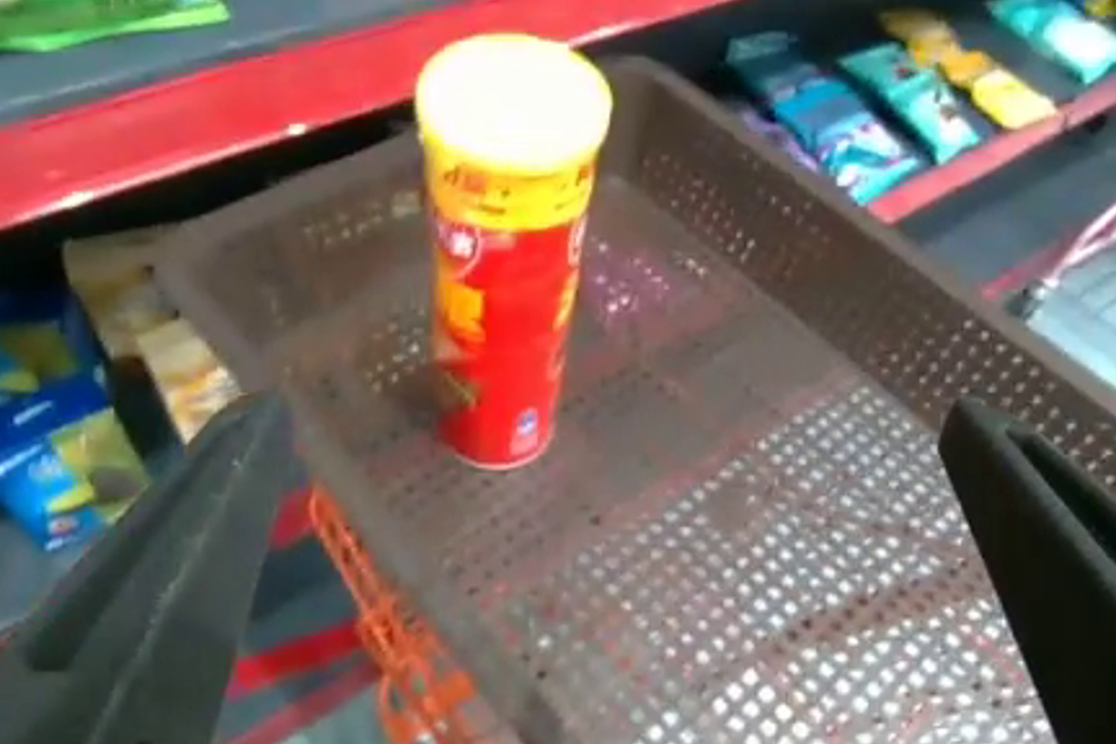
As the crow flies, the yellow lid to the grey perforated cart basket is 30 cm.
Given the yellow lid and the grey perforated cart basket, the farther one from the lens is the grey perforated cart basket.
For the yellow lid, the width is 7 cm.
